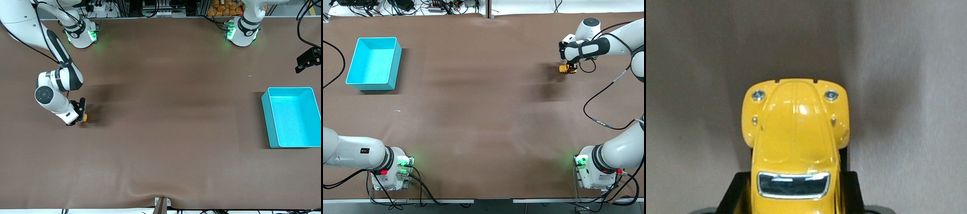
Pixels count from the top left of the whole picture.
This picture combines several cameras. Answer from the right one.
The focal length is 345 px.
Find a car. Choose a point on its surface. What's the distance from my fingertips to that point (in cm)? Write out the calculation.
Where the fingertips would meet: at (796, 188), depth ~ 16.4 cm
Car: at (795, 182), depth ~ 13.1 cm
Forward = object depth - fingertip depth = 13.1 - 16.4 = -3.3 cm
Right of the fingertips ~ 0.2 cm
Down from the fingertips ~ -1.4 cm
Straight-line distance = sqrt(forward**2 + right**2 + down**2) = sqrt((-3.3)**2 + 0.2**2 + (-1.4)**2) = 3.6 cm
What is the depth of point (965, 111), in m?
0.157
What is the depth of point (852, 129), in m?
0.163
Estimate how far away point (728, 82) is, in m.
0.161
